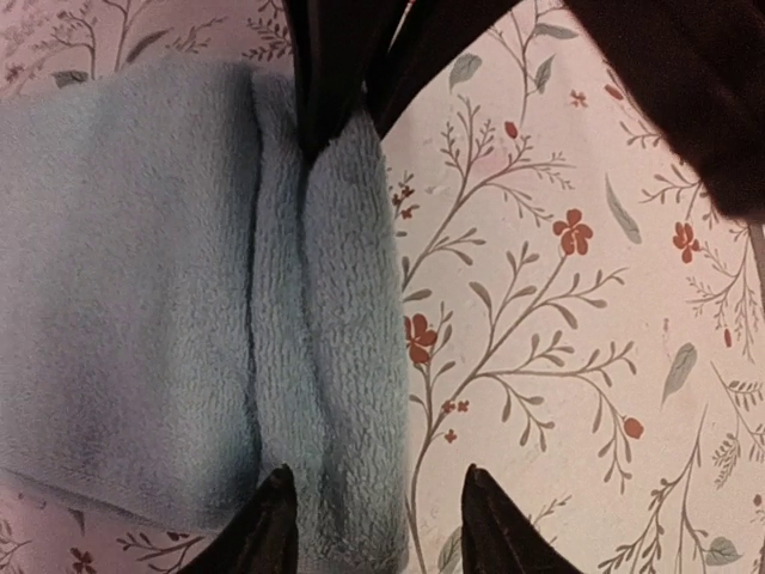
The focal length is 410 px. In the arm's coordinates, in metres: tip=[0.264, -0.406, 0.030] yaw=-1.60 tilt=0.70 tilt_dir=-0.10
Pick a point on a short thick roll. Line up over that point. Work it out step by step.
Short thick roll: at (347, 358)
Spot straight below the gripper: (380, 487)
Gap right in the picture ≈ -0.008 m
Gap up in the picture ≈ 0.033 m
Picture right, in the arm's axes = (cos(yaw), sin(yaw)) = (cos(-1.60), sin(-1.60)) = (-0.029, -1.000)
Picture up, in the arm's axes = (-sin(yaw), cos(yaw)) = (1.000, -0.029)
Move = gap right · picture right + gap up · picture up = -0.008 · (-0.029, -1.000) + 0.033 · (1.000, -0.029) = (0.033, 0.007) m
Goal = tip + move = (0.264, -0.406) + (0.033, 0.007) = (0.297, -0.399) m
Distance to move = √(0.033² + 0.007²) = 0.034 m
Lined up already (within 0.02 m)? 0.034 ≥ 0.02, so no
